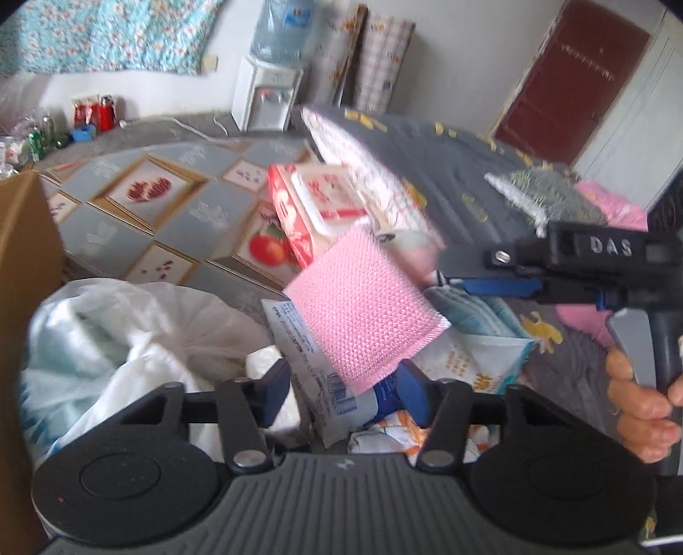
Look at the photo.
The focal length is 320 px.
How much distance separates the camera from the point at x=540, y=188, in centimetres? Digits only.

53.7

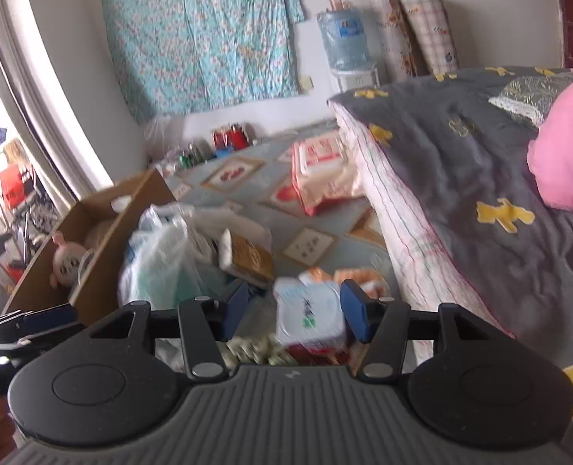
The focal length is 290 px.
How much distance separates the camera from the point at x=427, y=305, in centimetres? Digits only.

23.6

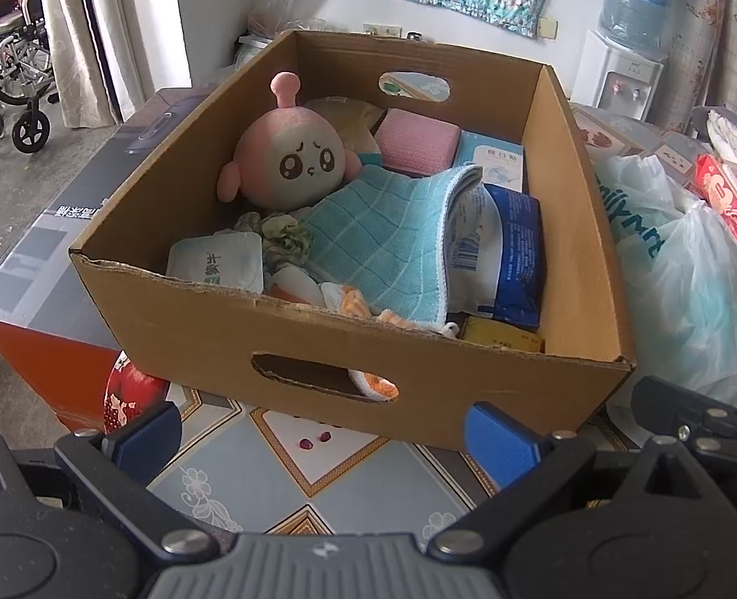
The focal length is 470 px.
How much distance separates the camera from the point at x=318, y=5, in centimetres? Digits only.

162.2

